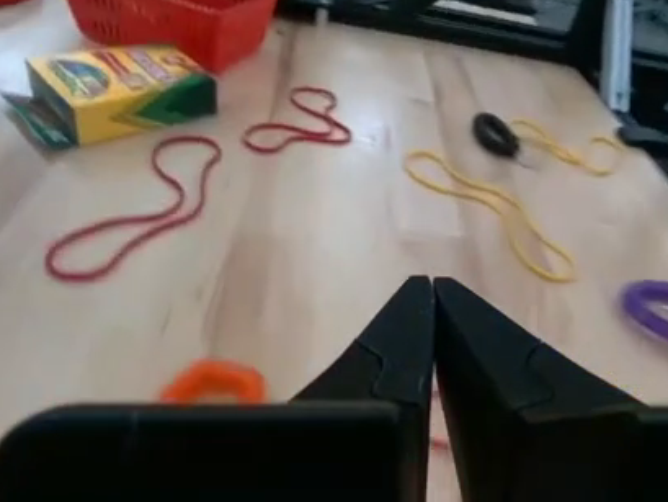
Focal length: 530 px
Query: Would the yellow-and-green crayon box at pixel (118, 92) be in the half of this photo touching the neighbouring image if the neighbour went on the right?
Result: no
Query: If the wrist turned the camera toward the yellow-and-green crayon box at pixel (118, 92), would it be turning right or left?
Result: left
